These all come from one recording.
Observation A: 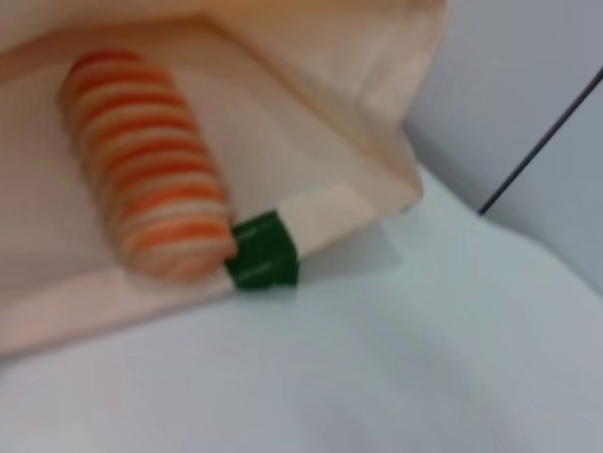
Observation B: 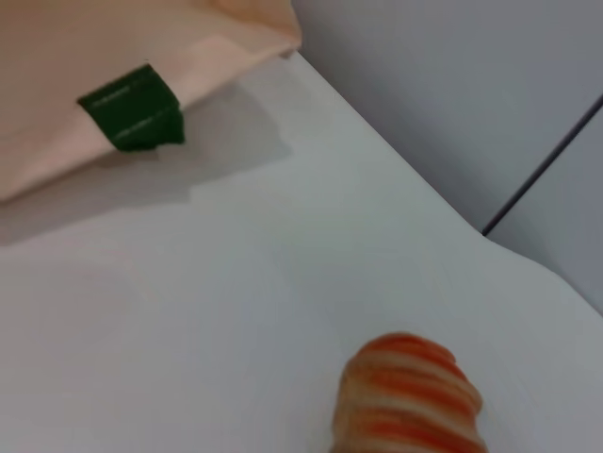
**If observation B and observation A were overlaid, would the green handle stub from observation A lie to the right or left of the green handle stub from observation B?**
Right.

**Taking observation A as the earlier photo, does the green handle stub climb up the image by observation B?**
Yes.

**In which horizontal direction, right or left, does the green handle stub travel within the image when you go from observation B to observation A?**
Right.

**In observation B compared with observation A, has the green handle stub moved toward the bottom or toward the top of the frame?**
Toward the top.

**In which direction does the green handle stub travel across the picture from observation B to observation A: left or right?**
Right.

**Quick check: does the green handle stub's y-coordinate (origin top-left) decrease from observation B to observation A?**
No.

